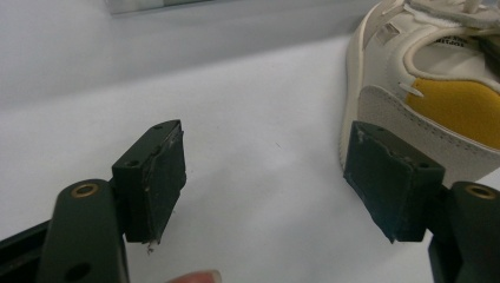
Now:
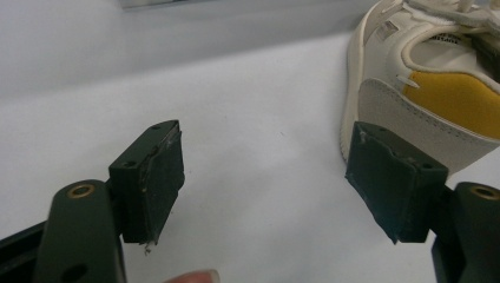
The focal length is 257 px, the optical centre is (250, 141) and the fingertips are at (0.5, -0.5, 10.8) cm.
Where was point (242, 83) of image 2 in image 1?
[236, 90]
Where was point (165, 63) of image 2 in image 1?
[156, 70]
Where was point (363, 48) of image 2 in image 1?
[363, 53]
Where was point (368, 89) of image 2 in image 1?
[368, 96]
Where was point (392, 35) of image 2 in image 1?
[393, 39]
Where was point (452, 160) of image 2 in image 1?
[461, 175]
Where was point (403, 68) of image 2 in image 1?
[405, 75]
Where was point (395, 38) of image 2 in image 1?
[396, 42]
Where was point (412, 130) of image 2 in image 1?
[416, 142]
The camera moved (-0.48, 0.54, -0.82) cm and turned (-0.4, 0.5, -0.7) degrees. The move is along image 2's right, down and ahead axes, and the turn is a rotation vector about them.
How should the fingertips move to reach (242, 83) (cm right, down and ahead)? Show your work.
Match in image 1: (236, 90)
Lens distortion: small
With the camera's turn undone = (236, 90) rotated by (0.4, -0.5, 0.7) degrees = (234, 88)
Disparity in x = 234 - 242 = -8 px, too small to triangulate
Estimated depth ≈ 16.6 cm
Right of the camera = (x - centre x) · depth / focal length = (242 - 250) · 16.6 / 257 = -0.5 cm
Down from the camera = (y - centre y) · depth / focal length = (83 - 141) · 16.6 / 257 = -3.7 cm
Offset = (right, down, depth) - fingertips = (-0.5, -3.7, 16.6) - (0.5, -0.5, 10.8) = (-1.0, -3.2, 5.8) cm
Would closing now pinch that exact spot? no
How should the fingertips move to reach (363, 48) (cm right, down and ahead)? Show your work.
Match in image 1: (363, 53)
Lens distortion: small
With the camera's turn undone = (363, 53) rotated by (0.4, -0.5, 0.7) degrees = (362, 53)
Disparity in y = 53 - 48 = 5 px, too small to triangulate
Estimated depth ≈ 16.8 cm
Right of the camera = (x - centre x) · depth / focal length = (363 - 250) · 16.8 / 257 = 7.4 cm
Down from the camera = (y - centre y) · depth / focal length = (48 - 141) · 16.8 / 257 = -6.1 cm
Offset = (right, down, depth) - fingertips = (7.4, -6.1, 16.8) - (0.5, -0.5, 10.8) = (6.9, -5.6, 6.0) cm
Would closing now pinch that exact spot? no
